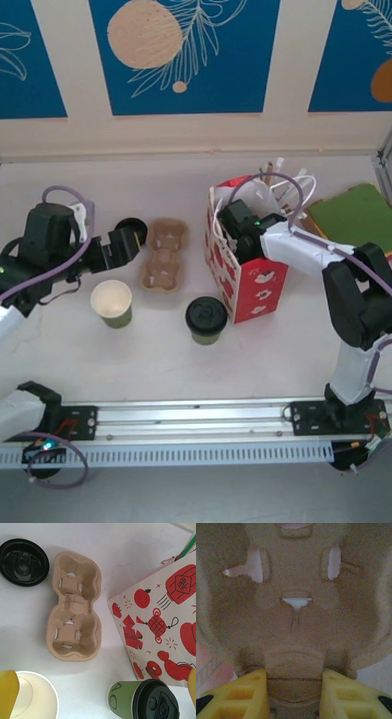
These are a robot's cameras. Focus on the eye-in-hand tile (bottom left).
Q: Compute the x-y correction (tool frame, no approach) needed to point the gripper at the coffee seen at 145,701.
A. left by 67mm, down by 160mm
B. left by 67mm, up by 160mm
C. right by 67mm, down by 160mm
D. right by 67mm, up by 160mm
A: C. right by 67mm, down by 160mm
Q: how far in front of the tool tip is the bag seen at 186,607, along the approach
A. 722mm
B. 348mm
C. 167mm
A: C. 167mm
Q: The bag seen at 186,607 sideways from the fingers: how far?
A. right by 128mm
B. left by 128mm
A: A. right by 128mm
